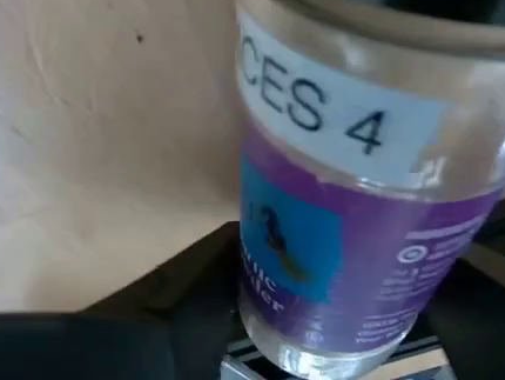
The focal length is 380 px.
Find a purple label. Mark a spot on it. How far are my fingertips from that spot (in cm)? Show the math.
Where the fingertips would meet: pixel (326, 234), depth ≈ 10.9 cm
Purple label: pixel (350, 252), depth ≈ 6.6 cm
Forward = object depth − fingertip depth = 6.6 − 10.9 = -4.3 cm
Right of the fingertips ≈ 0.0 cm
Down from the fingertips ≈ -0.4 cm
Straight-line distance = √(forward² + right² + down²) = √((-4.3)² + 0.0² + (-0.4)²) = 4.3 cm
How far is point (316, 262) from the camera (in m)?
0.069
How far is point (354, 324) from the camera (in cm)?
7.8
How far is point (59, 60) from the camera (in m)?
0.077
